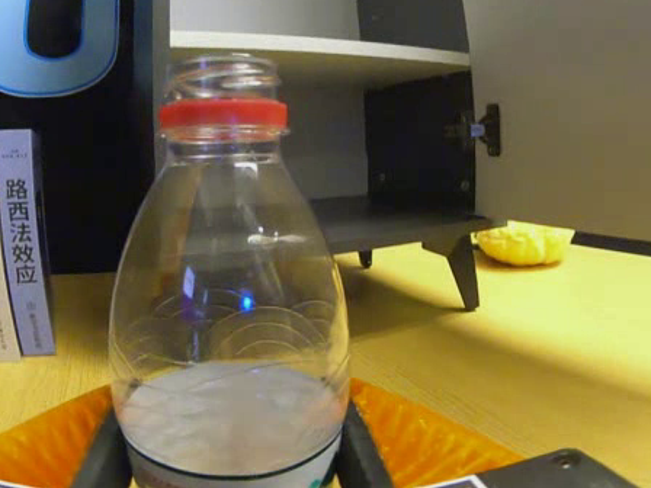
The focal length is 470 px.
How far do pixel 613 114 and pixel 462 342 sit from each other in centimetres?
30.9

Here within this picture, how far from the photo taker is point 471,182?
0.544m

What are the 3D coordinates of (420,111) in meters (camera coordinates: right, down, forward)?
(0.136, -0.199, 0.604)

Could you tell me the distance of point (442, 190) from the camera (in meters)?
0.596

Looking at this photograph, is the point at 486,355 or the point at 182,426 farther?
the point at 486,355

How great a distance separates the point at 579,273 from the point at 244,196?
77.4 centimetres

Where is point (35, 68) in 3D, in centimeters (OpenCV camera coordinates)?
(-48.2, -32.2, 61.4)

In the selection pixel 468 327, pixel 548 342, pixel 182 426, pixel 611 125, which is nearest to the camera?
pixel 182 426

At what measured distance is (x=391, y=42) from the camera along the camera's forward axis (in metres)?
0.642

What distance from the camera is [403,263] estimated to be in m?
0.829

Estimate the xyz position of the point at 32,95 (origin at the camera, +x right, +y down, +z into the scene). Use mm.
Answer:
(-485, -270, 623)

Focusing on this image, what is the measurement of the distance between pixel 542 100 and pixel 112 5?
0.715m

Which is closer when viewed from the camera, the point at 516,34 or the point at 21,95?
the point at 516,34

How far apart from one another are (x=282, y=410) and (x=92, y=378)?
36.8 cm

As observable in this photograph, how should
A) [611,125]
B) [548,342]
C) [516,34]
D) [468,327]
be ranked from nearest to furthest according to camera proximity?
[611,125], [516,34], [548,342], [468,327]

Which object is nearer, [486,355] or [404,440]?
[404,440]

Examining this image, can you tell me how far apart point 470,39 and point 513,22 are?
0.074 metres

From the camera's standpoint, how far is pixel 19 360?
1.270 ft

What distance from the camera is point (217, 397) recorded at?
0.313 ft

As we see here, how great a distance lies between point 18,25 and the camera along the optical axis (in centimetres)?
57.5

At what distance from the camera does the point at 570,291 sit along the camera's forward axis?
639 mm

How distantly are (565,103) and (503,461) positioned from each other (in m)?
0.409

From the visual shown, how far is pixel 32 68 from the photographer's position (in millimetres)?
611
